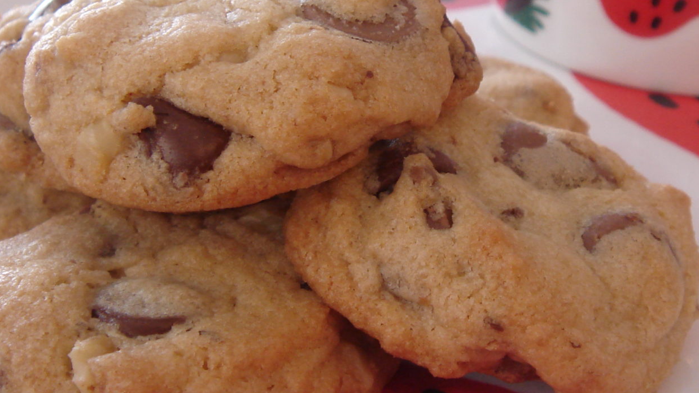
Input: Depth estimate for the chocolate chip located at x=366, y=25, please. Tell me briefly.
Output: Close to 18.2 cm.
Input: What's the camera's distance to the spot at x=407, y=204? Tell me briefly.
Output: 17.7 cm, roughly.
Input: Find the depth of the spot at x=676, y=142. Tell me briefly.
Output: Roughly 26.3 cm.
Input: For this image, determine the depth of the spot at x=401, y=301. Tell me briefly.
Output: Maybe 17.5 cm.
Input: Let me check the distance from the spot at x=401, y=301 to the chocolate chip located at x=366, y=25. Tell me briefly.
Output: approx 3.6 cm
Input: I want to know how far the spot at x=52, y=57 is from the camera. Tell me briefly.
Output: Roughly 17.8 cm.
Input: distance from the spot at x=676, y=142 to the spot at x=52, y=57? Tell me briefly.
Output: That's roughly 12.9 cm.
